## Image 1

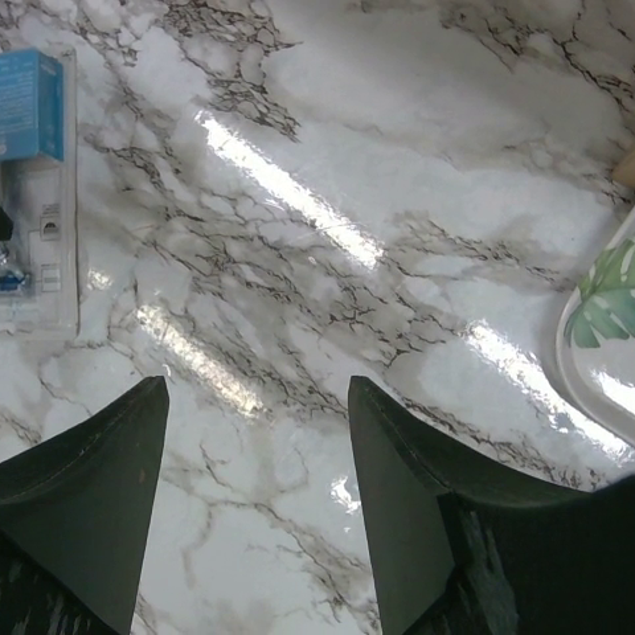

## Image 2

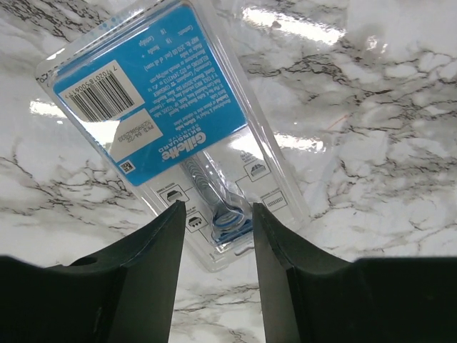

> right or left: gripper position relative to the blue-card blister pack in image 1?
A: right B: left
A: right
